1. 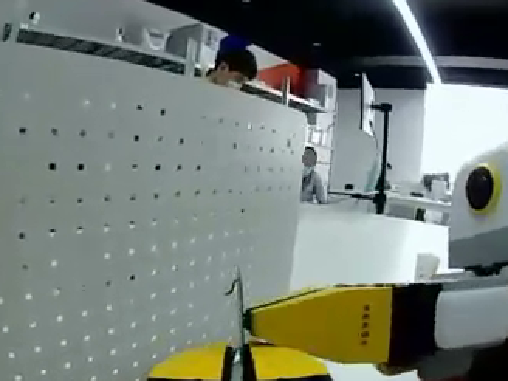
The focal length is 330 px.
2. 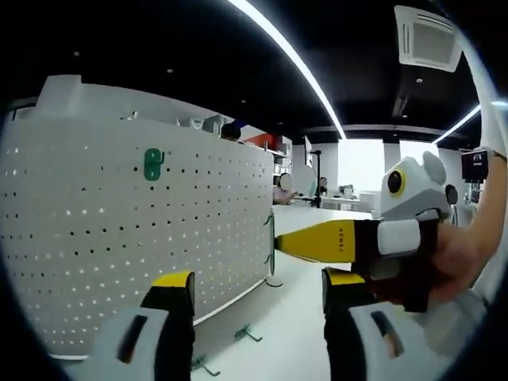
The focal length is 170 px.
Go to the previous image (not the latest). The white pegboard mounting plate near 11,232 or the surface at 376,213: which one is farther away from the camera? the surface at 376,213
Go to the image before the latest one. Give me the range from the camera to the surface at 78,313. 0.8 feet
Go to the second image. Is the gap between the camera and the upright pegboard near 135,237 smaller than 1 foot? yes
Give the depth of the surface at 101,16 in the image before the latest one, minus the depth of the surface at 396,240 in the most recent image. 7.7 feet
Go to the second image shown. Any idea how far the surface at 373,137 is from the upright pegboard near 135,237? 19.9 feet
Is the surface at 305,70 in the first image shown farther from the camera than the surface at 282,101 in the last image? yes
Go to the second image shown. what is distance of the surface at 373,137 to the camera 14.1 feet
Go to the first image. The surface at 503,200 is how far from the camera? 0.4 feet
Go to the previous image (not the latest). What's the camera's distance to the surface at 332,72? 16.8 feet
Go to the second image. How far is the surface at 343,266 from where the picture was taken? 1.7 feet
